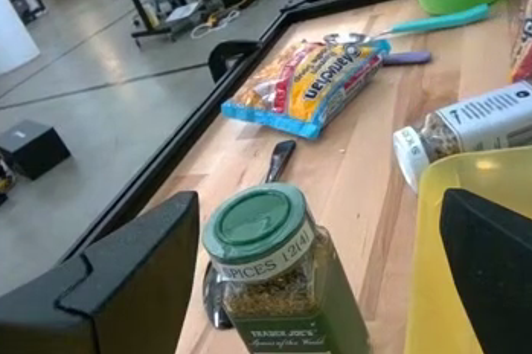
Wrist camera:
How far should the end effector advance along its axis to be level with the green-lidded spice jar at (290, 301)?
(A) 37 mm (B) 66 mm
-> B
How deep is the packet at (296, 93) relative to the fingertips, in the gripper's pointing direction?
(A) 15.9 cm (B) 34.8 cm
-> B
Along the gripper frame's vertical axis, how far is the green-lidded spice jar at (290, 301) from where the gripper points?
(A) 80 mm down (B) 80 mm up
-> A
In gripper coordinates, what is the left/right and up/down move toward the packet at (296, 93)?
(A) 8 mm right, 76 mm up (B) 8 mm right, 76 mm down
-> B
